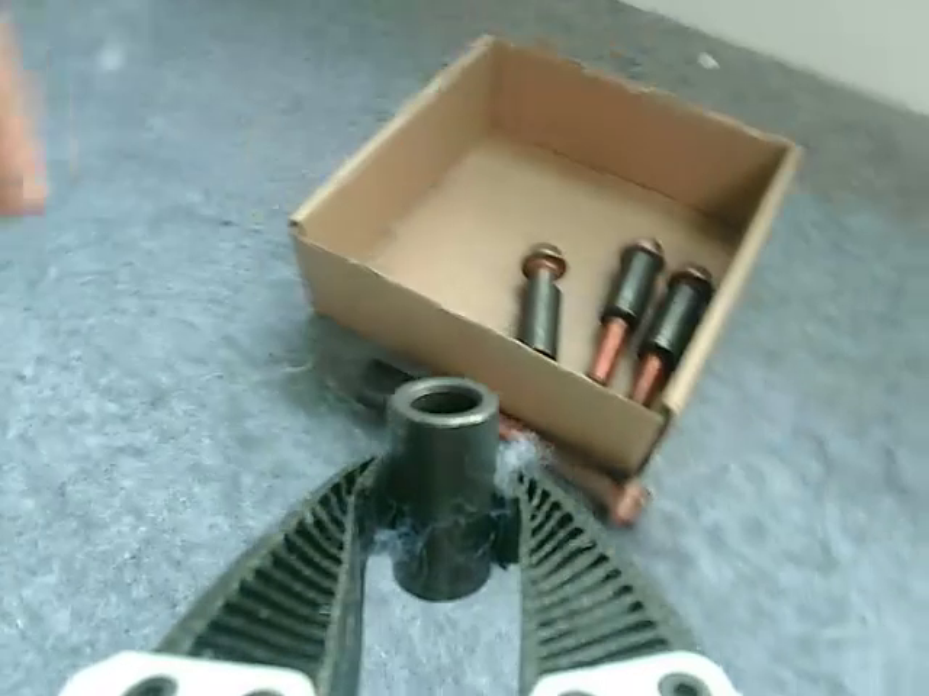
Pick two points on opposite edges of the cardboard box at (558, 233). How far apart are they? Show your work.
Actual span ≈ 15.2 cm
Edges: (370, 141), (726, 316)
Span in the image = √((726 - 370)² + (316 - 141)²) = 397 px
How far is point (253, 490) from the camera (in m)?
0.233
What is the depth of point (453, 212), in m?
0.313
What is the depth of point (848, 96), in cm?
38.3
